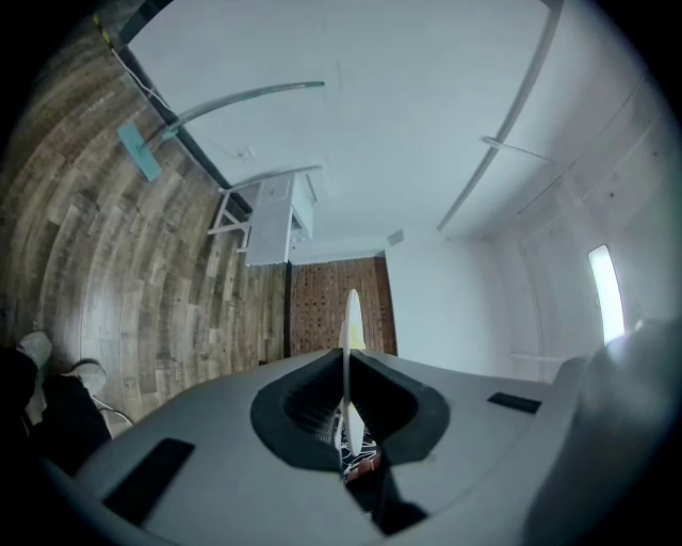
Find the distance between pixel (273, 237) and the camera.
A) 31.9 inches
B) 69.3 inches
A)
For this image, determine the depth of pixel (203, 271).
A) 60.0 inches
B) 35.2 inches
B)
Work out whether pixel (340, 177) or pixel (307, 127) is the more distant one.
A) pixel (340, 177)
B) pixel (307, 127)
A)
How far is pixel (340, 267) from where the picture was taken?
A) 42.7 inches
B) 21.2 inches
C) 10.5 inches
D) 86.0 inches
D)
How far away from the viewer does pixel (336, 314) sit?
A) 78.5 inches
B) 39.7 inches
A)
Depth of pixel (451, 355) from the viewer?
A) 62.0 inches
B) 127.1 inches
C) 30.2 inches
A)
